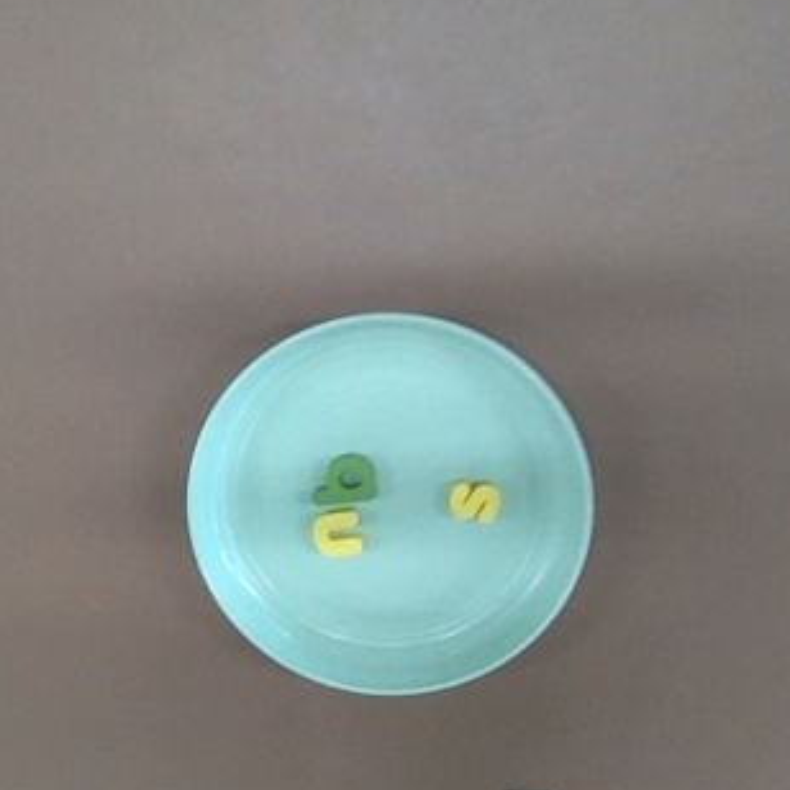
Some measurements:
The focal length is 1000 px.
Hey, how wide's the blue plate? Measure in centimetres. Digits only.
19.9
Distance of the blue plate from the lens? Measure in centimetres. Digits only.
51.5
